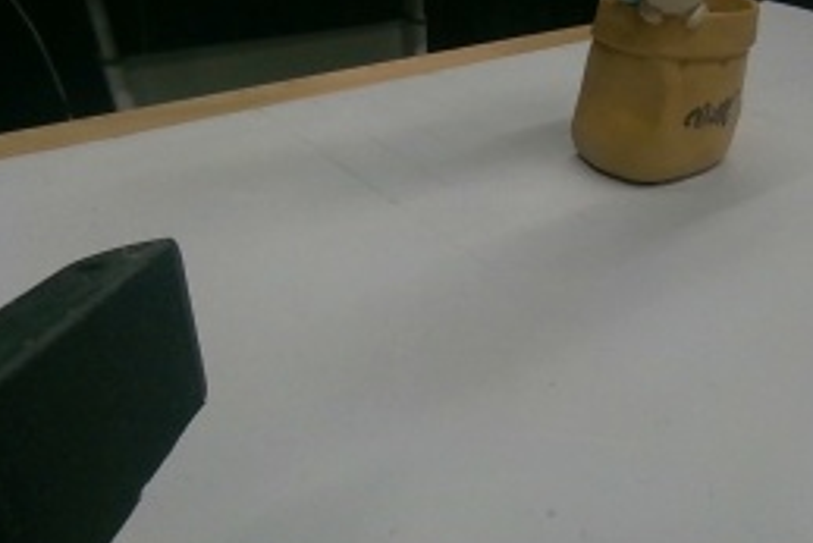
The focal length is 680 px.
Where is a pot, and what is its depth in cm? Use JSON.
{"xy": [663, 83], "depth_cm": 30.3}
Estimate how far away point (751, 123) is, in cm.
40.5
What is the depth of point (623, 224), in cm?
29.9
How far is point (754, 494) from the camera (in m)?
0.179
